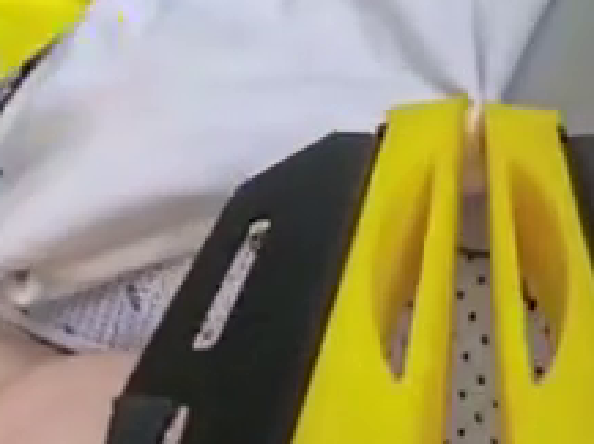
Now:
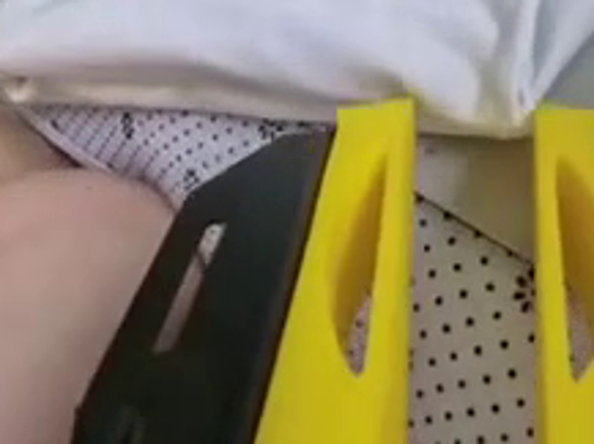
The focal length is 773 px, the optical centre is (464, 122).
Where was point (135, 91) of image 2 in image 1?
[131, 252]
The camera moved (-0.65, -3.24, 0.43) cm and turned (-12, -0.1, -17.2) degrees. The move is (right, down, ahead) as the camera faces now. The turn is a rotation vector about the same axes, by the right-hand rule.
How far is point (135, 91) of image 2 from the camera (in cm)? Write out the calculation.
Same point in image 1: (131, 252)
Lens distortion: too large to triangulate
Depth ~ 24.8 cm
